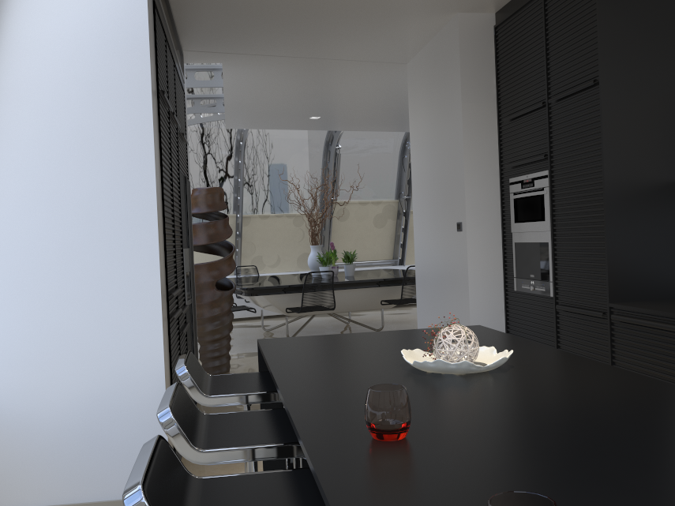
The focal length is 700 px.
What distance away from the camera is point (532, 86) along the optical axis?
4.69 m

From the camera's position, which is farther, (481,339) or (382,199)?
(382,199)

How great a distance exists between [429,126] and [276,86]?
2.07 metres

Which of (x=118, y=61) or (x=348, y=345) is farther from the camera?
(x=118, y=61)

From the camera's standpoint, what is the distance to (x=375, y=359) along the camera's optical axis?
2.40 m

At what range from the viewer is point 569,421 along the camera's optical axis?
60.2 inches

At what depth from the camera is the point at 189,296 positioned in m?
5.20

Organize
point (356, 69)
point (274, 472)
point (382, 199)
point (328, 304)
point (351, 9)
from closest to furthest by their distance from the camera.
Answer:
point (274, 472)
point (351, 9)
point (356, 69)
point (328, 304)
point (382, 199)

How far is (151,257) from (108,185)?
0.40 metres

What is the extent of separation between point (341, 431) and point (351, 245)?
11.0 m

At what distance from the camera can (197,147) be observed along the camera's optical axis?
36.0 feet

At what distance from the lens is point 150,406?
3.39 meters

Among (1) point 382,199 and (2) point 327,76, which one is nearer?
(2) point 327,76

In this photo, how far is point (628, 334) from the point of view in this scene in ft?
12.2

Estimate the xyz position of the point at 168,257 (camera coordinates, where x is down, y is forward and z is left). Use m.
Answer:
(0.03, 3.85, 0.93)

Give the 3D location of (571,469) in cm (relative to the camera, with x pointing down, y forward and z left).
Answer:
(38, 123, -41)

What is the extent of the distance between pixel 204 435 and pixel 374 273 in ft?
26.2

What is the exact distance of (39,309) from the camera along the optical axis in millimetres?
3303

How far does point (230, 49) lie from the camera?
19.2ft

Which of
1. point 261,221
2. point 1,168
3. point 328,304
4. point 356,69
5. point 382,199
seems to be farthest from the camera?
point 382,199

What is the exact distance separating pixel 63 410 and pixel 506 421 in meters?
2.48

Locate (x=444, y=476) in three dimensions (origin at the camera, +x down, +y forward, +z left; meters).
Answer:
(0.39, 1.22, -0.19)

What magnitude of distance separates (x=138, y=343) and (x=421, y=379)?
1800 millimetres
